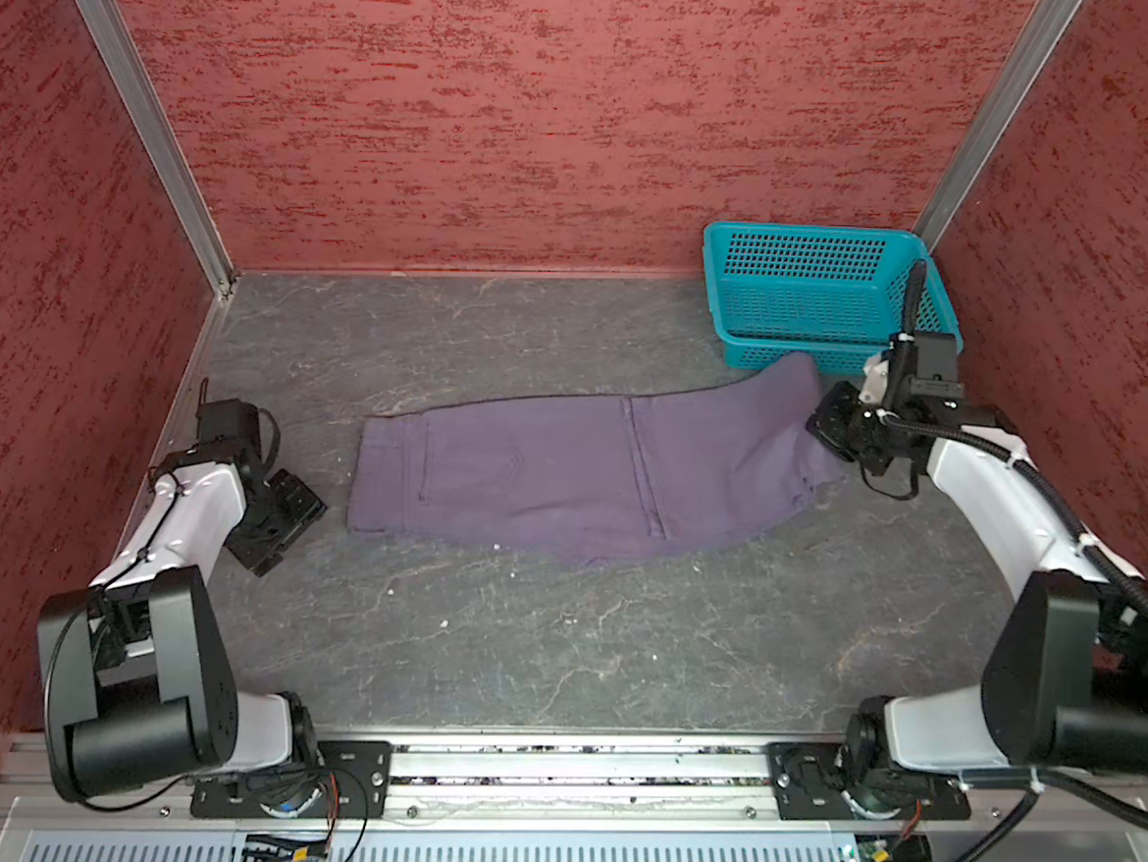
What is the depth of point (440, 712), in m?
0.803
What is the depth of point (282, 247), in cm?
123.7
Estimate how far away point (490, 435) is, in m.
1.017
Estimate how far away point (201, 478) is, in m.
0.601
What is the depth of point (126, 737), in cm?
42.7
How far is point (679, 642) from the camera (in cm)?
85.5
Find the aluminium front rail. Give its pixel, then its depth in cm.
(544, 793), 75.1 cm
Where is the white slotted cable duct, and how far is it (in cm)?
(41, 860), 71.1 cm
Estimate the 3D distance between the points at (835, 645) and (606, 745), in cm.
30.0
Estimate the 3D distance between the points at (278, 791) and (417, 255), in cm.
81.1
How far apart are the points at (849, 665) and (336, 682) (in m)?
0.602
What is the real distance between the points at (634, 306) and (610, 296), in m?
0.043
